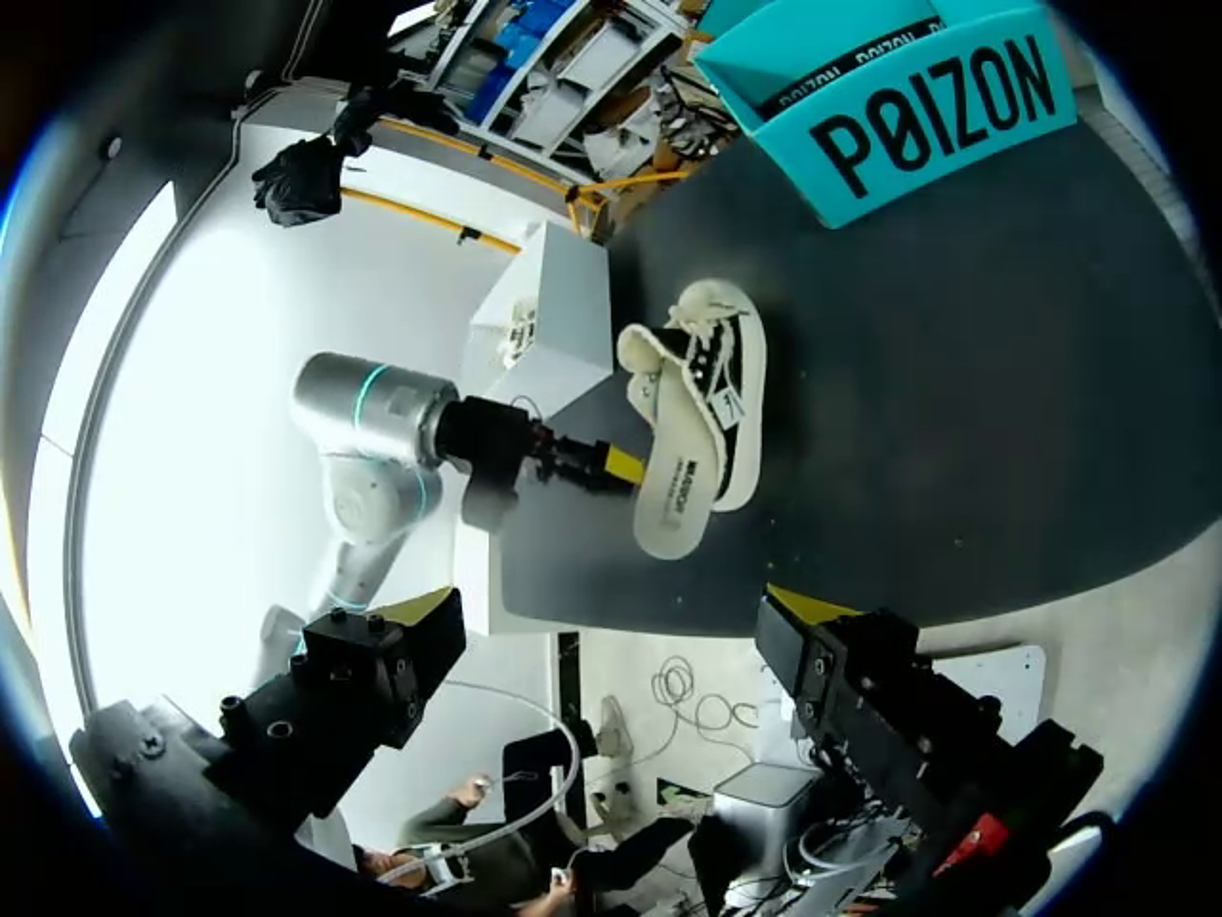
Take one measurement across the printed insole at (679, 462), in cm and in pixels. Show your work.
Physical span ≈ 6.3 cm
Endpoints: (649, 457), (717, 469)
Span in the image = √((717 − 649)² + (469 − 457)²) = 69 px
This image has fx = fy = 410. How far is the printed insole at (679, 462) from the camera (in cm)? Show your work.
Depth = focal length × physical span / span in the image = 410 × 6.3 / 69 = 37.4 cm
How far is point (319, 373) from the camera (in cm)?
33.4
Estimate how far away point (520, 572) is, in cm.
75.5
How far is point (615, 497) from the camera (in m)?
0.56
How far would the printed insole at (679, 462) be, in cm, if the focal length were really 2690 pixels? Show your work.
Depth = focal length × physical span / span in the image = 2690 × 6.3 / 69 = 245.6 cm
